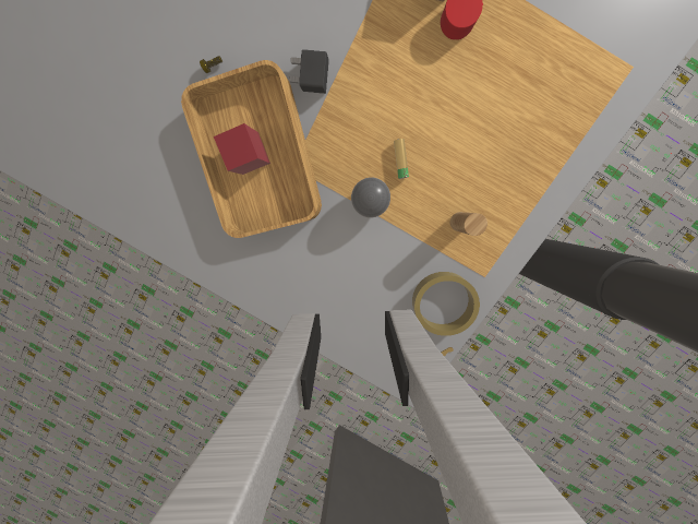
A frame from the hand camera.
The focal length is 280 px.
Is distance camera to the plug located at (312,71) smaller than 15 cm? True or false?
False.
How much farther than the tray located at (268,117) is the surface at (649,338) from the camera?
84.1 cm.
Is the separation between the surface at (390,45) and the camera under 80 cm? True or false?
True.
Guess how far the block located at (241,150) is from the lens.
35.2 cm.
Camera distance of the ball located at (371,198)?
34.6 cm.
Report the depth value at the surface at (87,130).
40.9 cm.
